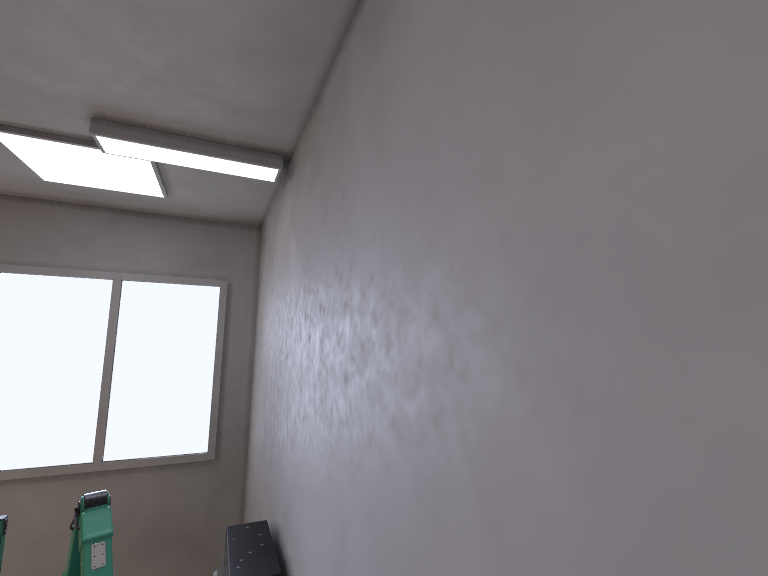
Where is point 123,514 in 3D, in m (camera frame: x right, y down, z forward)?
(-1.710, 1.487, 2.529)

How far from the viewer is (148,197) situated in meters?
2.460

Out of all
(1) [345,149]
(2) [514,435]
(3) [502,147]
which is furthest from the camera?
(1) [345,149]

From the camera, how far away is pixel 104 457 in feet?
8.254

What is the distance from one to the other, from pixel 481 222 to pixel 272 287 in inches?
75.13

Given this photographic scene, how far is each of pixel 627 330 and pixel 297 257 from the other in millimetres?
1378

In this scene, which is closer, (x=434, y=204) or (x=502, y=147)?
(x=502, y=147)

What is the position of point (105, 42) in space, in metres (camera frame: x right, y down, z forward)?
(-0.827, -0.729, 1.143)

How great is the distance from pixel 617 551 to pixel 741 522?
93 millimetres

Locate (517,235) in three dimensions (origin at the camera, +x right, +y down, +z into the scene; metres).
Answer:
(0.139, -0.055, 0.401)

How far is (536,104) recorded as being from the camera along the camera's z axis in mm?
389

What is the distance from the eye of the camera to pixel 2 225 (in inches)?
96.02

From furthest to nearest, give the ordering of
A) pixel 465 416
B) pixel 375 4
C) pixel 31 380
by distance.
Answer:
pixel 31 380, pixel 375 4, pixel 465 416

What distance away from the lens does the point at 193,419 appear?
2.741 metres

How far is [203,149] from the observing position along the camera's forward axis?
1691 mm

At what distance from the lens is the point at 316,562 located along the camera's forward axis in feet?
3.270

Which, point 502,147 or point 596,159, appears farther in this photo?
point 502,147

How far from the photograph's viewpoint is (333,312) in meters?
1.014

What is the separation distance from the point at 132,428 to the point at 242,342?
881 mm

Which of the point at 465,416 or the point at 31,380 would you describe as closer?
the point at 465,416

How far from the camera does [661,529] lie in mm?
256

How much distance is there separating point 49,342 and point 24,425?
51.3cm

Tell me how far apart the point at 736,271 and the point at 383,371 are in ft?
1.746
